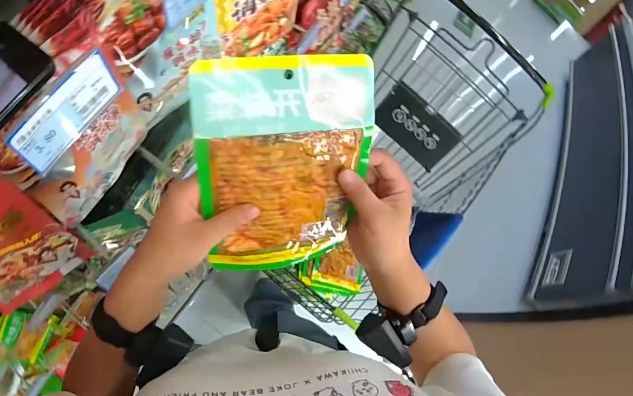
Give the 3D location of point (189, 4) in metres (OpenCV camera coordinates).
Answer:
(-0.087, -0.139, 0.224)

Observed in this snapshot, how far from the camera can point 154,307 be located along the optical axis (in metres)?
0.297

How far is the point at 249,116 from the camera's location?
0.862ft

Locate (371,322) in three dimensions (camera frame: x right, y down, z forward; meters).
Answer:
(0.059, 0.126, 0.356)

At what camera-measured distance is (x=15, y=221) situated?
23.6 cm

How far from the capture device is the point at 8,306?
0.312m

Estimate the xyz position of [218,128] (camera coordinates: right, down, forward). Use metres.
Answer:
(-0.072, -0.051, 0.259)

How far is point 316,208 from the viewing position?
0.329 meters

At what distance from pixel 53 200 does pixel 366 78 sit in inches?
12.28

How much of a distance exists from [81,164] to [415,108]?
87.5 cm

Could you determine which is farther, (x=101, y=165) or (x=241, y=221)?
(x=101, y=165)

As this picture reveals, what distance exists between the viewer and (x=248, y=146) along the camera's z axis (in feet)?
0.892

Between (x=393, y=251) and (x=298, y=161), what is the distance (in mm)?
124

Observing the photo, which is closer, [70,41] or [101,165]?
[70,41]

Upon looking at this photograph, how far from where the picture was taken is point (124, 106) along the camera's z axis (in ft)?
1.063

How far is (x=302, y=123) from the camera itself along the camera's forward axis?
278 millimetres

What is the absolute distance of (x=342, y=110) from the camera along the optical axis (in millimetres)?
282

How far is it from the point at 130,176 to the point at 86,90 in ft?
1.450

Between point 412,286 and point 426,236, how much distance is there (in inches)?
18.57

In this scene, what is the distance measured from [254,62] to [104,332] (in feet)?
0.895

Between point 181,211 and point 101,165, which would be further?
point 101,165
